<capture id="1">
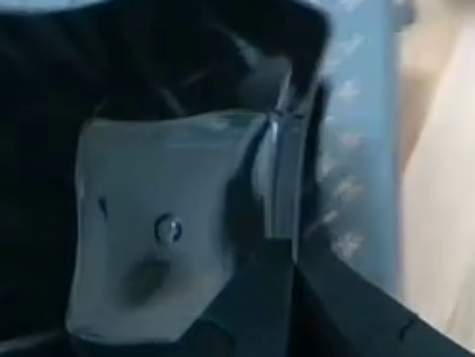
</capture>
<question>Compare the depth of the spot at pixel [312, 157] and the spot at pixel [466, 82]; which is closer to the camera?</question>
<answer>The spot at pixel [312, 157].</answer>
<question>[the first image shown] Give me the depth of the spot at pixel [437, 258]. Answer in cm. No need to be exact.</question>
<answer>30 centimetres.</answer>
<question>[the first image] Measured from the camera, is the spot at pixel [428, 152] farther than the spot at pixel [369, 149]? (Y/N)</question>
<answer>Y.</answer>
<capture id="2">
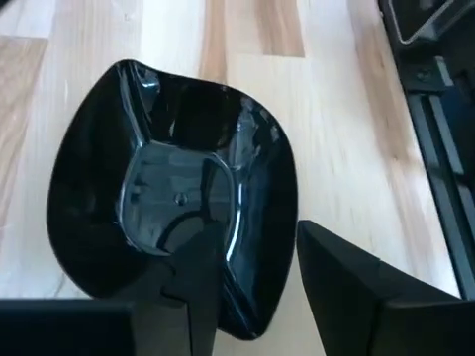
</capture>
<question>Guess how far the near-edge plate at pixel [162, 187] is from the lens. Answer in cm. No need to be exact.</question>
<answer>13 centimetres.</answer>
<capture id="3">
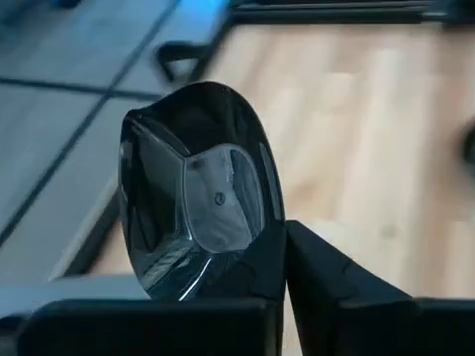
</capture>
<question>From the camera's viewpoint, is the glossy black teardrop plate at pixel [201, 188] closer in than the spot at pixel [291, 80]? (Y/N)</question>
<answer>Y.</answer>
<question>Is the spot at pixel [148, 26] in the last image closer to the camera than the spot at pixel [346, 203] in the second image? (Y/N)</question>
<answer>N.</answer>
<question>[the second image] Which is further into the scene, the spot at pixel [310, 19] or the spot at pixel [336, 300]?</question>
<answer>The spot at pixel [310, 19].</answer>
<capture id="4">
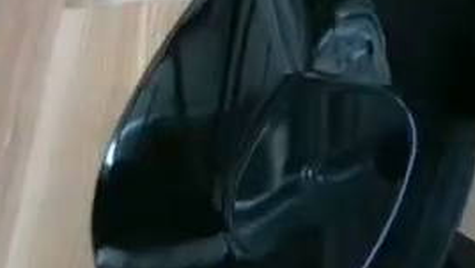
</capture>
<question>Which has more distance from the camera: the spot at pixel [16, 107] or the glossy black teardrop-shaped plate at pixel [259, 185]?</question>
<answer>The spot at pixel [16, 107].</answer>
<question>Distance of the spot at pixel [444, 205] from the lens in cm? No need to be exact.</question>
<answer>9 centimetres.</answer>
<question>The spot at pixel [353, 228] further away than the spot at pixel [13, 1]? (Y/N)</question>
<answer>N.</answer>
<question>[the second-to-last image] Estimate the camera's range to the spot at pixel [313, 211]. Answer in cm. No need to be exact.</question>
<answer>33 centimetres.</answer>
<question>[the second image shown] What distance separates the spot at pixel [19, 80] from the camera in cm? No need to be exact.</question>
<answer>14 centimetres.</answer>
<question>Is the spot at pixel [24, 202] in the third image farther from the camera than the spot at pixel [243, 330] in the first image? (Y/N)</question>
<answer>Y.</answer>
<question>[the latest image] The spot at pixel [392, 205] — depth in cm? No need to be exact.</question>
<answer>9 centimetres.</answer>
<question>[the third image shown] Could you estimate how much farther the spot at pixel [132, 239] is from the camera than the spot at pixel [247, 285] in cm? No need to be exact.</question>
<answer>8 centimetres.</answer>
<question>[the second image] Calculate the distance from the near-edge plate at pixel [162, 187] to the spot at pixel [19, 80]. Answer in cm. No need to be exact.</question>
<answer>9 centimetres.</answer>
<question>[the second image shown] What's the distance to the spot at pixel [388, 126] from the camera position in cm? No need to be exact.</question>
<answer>17 centimetres.</answer>
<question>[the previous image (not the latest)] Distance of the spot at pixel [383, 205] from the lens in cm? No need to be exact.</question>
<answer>31 centimetres.</answer>
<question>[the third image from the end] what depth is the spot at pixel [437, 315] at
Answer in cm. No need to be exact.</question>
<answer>4 centimetres.</answer>
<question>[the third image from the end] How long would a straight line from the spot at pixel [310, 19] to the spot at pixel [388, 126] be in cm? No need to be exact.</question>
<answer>8 centimetres.</answer>
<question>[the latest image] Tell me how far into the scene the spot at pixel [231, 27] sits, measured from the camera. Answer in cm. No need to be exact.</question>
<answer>11 centimetres.</answer>
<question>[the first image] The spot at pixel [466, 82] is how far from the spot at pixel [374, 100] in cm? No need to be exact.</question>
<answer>16 centimetres.</answer>
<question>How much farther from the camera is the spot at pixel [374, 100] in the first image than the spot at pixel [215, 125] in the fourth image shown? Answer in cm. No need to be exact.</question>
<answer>8 centimetres.</answer>
